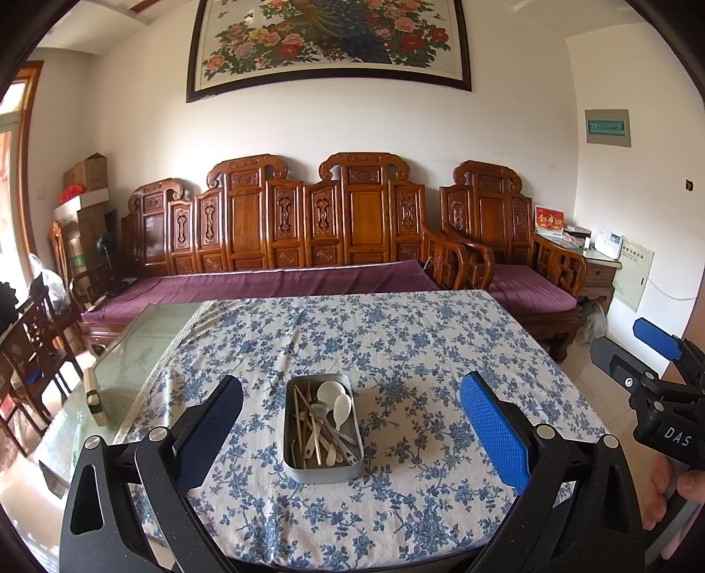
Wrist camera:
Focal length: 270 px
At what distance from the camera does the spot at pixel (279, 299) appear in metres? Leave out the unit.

0.91

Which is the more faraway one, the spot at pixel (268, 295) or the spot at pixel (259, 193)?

spot at pixel (259, 193)

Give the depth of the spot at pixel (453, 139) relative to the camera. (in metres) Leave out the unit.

1.36

